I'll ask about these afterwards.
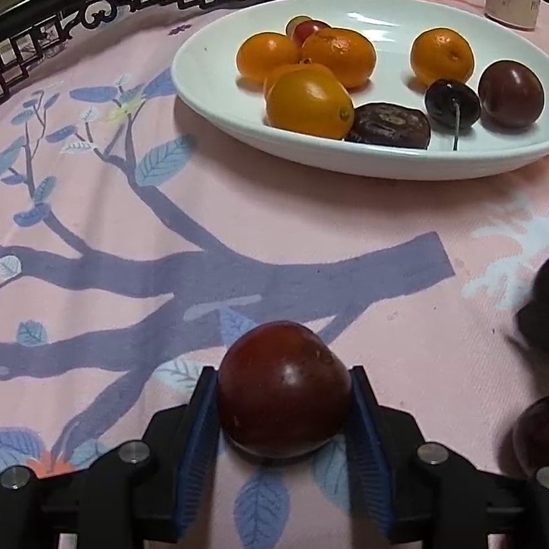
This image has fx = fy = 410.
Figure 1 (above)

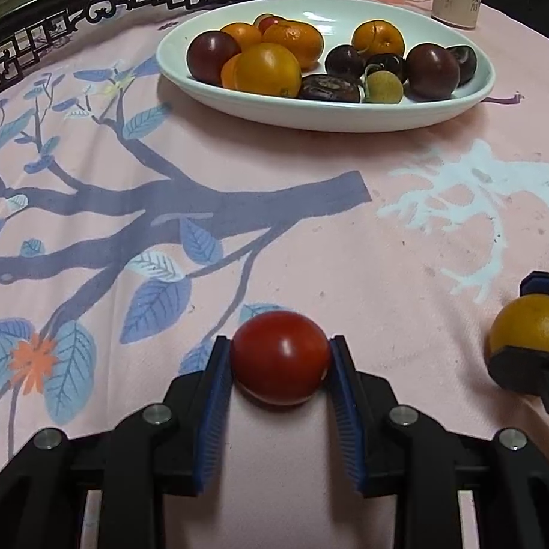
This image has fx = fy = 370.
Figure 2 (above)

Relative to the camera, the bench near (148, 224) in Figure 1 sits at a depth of 178 mm.
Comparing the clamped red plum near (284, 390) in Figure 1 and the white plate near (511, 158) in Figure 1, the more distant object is the white plate.
